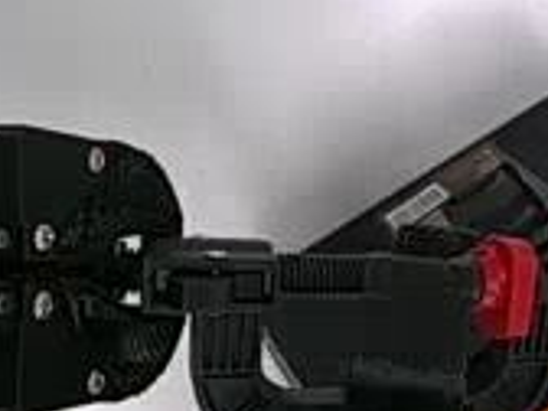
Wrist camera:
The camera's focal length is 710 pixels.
The surface at (331, 239) and the surface at (419, 174) are 3.3 inches apart.
From the camera's viewpoint, the farther of the surface at (419, 174) and the surface at (546, 304) is the surface at (419, 174).
Between the surface at (331, 239) and the surface at (167, 207), the one closer to the camera is the surface at (167, 207).
The camera's distance to the surface at (376, 207) is greater than its distance to the surface at (363, 275) by 12.7 inches.
